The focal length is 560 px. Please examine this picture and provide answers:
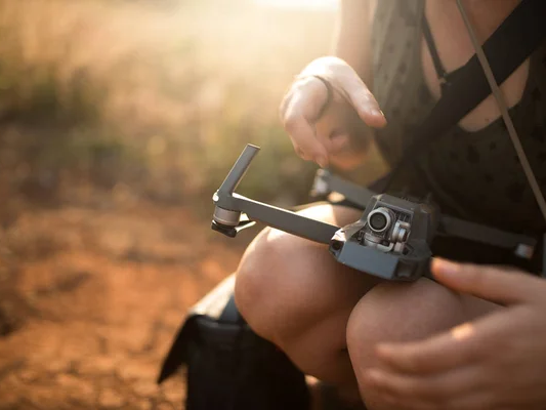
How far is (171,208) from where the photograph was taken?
2.26 m

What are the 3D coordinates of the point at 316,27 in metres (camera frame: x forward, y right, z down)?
(3.18, 0.25, -1.02)

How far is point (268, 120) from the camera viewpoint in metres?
2.31

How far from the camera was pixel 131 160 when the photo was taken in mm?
2520

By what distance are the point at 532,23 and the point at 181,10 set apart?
5.50m

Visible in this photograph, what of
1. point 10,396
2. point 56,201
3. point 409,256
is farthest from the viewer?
point 56,201

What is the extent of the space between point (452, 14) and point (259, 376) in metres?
0.69

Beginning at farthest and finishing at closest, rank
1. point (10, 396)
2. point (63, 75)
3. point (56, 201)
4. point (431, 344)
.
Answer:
point (63, 75)
point (56, 201)
point (10, 396)
point (431, 344)

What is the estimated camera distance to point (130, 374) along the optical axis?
131 centimetres

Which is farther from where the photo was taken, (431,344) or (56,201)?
(56,201)

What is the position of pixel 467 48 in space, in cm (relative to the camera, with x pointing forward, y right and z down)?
(82, 29, -23)

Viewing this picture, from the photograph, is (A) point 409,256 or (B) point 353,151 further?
(B) point 353,151

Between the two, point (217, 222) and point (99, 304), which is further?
point (99, 304)

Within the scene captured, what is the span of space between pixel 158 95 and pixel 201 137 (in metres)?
0.85

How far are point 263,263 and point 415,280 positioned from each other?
24 centimetres

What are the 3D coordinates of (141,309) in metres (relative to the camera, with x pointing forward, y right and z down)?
(1.59, -0.37, 0.30)

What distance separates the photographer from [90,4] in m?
4.03

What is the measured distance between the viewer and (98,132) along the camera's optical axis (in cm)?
268

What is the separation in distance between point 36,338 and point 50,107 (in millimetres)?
1691

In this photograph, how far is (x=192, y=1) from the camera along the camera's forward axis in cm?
574

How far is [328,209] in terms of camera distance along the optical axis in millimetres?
932

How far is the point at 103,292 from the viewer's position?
165 cm

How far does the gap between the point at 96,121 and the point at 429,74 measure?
87.0 inches
